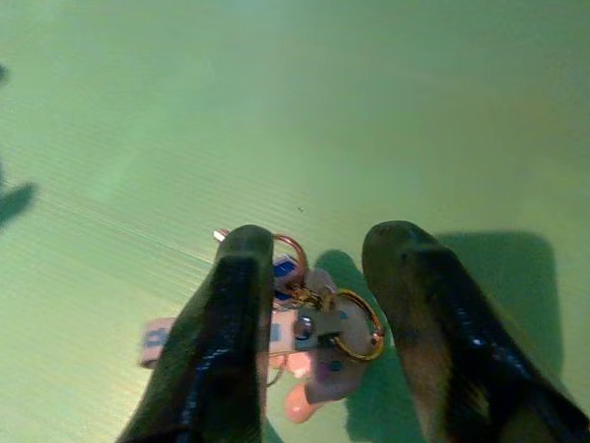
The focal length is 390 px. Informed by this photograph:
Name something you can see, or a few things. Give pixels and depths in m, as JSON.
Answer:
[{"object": "keys", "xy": [309, 322], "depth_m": 0.109}]

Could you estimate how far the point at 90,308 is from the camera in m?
0.157

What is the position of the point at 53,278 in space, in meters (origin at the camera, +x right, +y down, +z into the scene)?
(-0.100, 0.023, 0.163)

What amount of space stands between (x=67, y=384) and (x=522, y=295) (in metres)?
0.173

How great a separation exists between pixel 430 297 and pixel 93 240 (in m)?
0.146

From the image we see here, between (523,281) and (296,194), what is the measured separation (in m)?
0.093

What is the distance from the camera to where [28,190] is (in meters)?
0.178

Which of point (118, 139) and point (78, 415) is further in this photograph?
point (118, 139)

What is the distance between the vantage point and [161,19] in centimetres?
20.2

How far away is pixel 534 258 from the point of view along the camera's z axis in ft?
0.490

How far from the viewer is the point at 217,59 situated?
19.1cm

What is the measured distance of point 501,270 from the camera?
0.149m

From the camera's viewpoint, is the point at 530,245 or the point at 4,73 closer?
the point at 530,245

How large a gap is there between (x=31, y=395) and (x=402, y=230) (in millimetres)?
149

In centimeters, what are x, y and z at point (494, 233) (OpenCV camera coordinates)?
(7.8, 0.5, 15.4)

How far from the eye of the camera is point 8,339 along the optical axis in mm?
155

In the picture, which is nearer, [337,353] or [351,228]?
[337,353]

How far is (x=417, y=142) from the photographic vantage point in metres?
0.169
